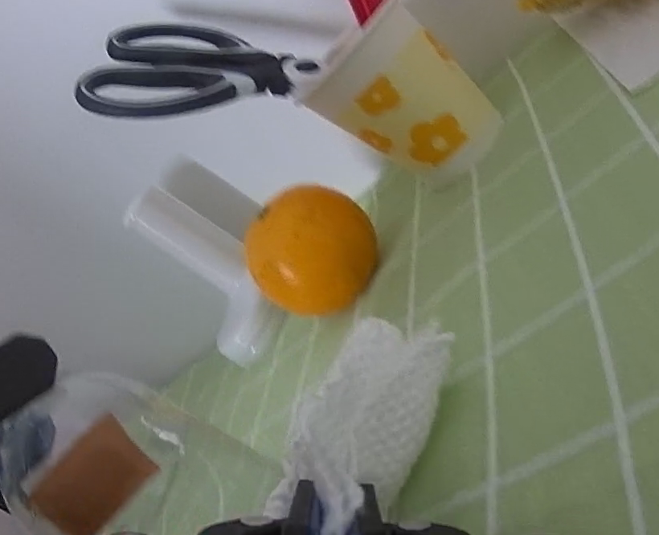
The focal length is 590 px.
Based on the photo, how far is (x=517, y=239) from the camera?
198 millimetres

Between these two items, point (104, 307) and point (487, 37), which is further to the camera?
point (104, 307)

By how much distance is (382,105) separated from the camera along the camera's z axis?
243 mm

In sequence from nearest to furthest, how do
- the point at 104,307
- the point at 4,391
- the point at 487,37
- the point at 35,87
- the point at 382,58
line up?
the point at 4,391
the point at 382,58
the point at 487,37
the point at 35,87
the point at 104,307

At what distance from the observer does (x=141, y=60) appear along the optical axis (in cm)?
28.2

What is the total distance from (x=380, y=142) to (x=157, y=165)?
177 millimetres

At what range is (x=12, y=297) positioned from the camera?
1.588ft

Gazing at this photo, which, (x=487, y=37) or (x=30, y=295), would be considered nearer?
(x=487, y=37)

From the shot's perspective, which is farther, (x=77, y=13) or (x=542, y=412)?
(x=77, y=13)

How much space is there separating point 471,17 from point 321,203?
13.5 cm

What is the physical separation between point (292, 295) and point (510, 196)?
107mm

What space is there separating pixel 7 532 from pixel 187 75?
0.661 m

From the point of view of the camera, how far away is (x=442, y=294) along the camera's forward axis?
0.218 m

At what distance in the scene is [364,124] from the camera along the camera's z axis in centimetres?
25.3

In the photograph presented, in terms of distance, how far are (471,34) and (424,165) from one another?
0.095m

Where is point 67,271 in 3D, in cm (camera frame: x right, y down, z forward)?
(-21.0, -0.1, 45.1)

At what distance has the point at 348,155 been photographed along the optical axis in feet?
1.190

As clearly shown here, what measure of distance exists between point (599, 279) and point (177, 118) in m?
0.278

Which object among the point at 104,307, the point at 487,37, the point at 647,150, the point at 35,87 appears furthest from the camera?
the point at 104,307

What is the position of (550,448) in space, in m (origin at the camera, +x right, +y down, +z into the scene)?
(0.052, 0.041, 0.128)

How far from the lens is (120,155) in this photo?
37.4 centimetres

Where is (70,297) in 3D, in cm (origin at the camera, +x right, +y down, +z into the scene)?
(-21.8, 2.0, 47.1)

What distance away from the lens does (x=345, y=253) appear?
0.265m
